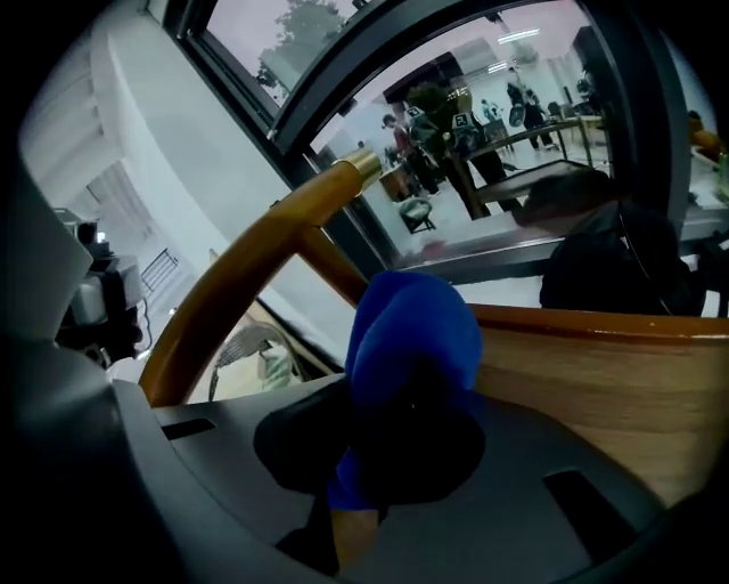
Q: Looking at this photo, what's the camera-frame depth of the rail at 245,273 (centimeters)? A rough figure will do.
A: 7
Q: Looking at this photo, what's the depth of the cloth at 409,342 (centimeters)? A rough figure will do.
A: 8
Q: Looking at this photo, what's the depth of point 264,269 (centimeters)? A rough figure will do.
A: 7
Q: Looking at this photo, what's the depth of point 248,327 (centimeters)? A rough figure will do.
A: 63
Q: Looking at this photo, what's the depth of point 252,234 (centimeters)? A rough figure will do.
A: 7
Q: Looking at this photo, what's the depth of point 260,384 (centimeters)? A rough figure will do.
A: 47
